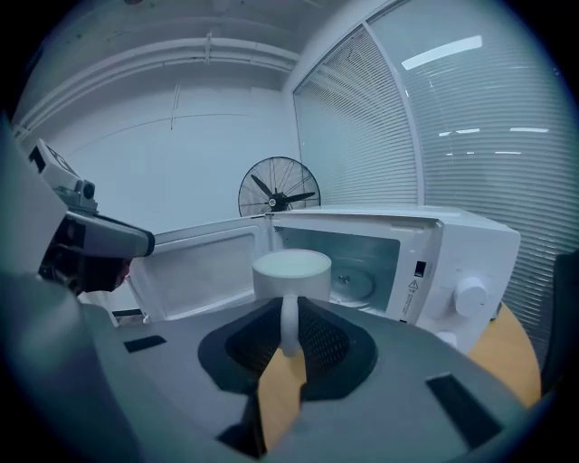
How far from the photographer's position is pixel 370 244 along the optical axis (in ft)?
1.33

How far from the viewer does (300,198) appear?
3.621 ft

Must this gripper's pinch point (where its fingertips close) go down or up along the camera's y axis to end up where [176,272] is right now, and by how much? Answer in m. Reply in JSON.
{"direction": "down", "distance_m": 0.035}

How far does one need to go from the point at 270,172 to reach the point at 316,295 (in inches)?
46.32

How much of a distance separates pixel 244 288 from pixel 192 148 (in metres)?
1.58

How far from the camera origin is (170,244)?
0.731 feet

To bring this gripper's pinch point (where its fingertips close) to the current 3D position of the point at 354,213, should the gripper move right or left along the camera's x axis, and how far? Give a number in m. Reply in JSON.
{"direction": "right", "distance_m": 0.104}

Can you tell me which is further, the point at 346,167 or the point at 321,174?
the point at 321,174

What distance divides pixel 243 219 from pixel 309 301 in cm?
26.1

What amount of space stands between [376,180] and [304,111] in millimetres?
1081

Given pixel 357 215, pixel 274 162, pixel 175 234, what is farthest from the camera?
pixel 274 162

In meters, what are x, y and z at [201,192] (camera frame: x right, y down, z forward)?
(-0.922, -0.405, 1.240)

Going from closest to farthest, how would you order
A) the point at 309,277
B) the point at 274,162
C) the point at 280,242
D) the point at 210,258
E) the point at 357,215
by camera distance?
the point at 309,277
the point at 357,215
the point at 210,258
the point at 280,242
the point at 274,162

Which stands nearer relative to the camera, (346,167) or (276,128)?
(346,167)

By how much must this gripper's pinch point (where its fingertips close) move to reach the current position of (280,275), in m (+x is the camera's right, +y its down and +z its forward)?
(-0.002, -0.016, 0.006)

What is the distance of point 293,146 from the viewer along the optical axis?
140.7 cm

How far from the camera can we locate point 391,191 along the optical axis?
2.175 ft

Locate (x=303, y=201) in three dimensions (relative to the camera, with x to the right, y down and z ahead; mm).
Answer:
(111, -262, 1169)

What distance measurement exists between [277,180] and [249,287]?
0.99 meters

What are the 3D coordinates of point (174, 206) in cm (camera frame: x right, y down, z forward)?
(-119.0, -25.3, 114.1)

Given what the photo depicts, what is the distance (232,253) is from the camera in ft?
1.03

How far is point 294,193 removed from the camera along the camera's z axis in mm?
1149

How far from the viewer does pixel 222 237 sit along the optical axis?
28.6 centimetres

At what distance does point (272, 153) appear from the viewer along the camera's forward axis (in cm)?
146.8

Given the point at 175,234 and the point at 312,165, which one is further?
the point at 312,165

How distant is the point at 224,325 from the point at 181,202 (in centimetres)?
158.4

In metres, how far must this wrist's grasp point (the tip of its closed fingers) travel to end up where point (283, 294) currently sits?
0.004
